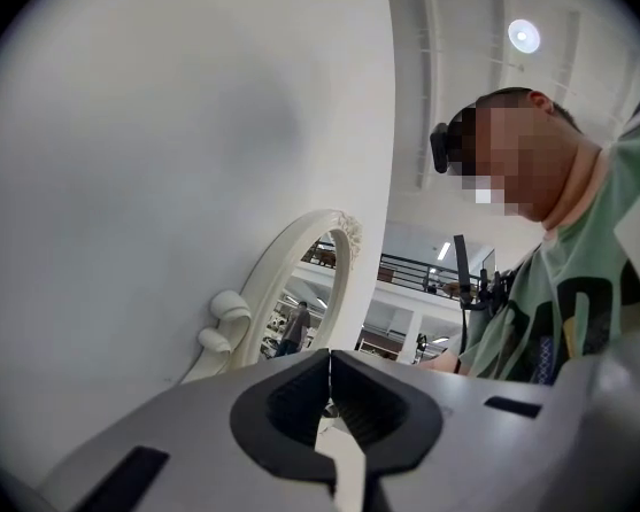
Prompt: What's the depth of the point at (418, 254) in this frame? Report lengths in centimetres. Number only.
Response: 610.5

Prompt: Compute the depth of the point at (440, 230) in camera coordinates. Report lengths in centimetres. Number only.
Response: 520.8

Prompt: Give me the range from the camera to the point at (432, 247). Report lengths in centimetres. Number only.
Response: 567.0

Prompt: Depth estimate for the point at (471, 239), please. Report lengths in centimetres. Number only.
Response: 474.4

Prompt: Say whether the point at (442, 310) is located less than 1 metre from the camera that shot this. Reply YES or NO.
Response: NO

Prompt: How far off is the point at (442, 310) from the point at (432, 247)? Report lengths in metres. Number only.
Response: 3.072

